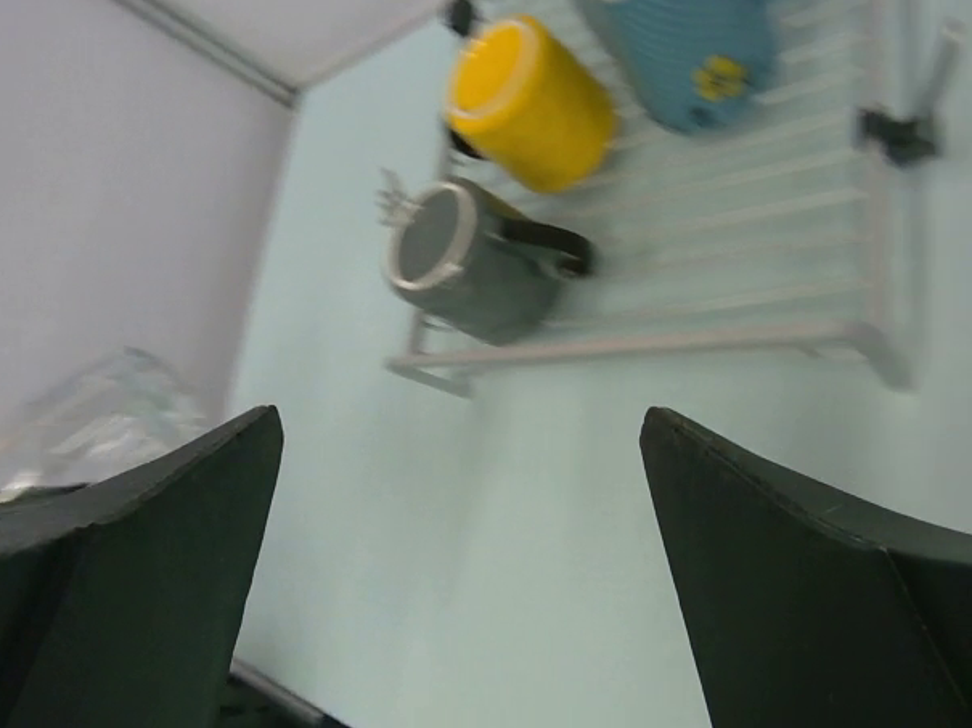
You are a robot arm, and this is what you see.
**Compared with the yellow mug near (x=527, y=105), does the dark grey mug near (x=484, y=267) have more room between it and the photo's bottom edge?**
no

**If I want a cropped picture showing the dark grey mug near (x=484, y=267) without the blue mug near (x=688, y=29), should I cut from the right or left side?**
right

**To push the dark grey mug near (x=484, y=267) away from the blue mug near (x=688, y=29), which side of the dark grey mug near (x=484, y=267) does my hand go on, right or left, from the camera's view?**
right

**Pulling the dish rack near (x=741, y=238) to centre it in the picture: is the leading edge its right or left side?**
left

